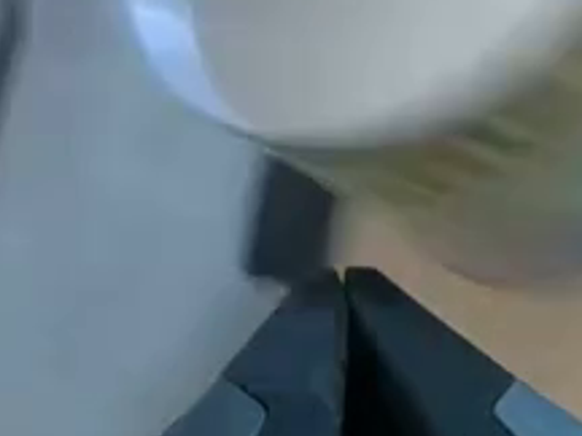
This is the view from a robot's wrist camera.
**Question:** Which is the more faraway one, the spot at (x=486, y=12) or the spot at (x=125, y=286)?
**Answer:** The spot at (x=125, y=286)

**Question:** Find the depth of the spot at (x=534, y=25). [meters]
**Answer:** 0.095 m

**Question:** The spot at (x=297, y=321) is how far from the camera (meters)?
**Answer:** 0.087 m

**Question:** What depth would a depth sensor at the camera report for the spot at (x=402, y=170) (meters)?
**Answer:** 0.116 m

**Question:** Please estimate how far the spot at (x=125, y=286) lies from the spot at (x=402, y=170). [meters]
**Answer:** 0.991 m

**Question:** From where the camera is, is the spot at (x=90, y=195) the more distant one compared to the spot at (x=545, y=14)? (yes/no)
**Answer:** Yes

